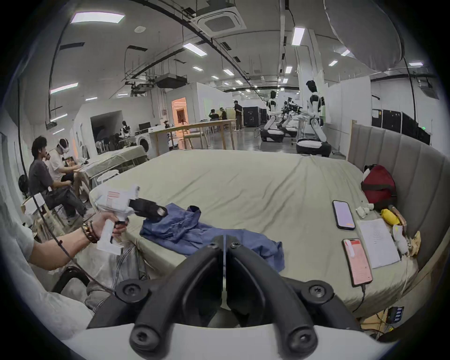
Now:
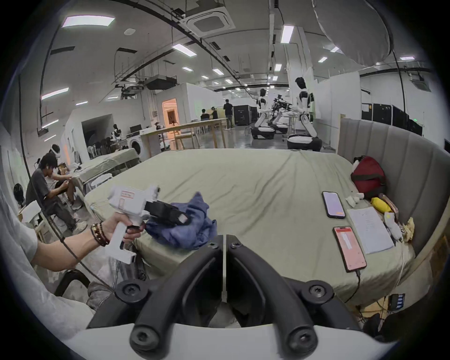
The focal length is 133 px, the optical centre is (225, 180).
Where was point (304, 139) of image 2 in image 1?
[314, 144]
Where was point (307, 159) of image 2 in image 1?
[317, 165]
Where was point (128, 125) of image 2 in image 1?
[137, 123]
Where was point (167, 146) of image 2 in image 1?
[175, 144]
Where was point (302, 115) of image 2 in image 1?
[312, 119]
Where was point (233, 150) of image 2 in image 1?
[241, 152]
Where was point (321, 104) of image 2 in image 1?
[331, 109]
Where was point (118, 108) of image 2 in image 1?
[128, 105]
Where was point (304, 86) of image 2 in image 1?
[314, 90]
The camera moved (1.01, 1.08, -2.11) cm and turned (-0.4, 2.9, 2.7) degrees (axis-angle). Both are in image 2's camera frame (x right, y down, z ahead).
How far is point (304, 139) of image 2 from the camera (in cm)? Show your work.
In image 1: (314, 144)
Lens distortion: too large to triangulate
Estimated depth ≈ 214.8 cm
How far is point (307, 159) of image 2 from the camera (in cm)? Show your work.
In image 1: (317, 165)
Lens distortion: too large to triangulate
Estimated depth ≈ 86.5 cm
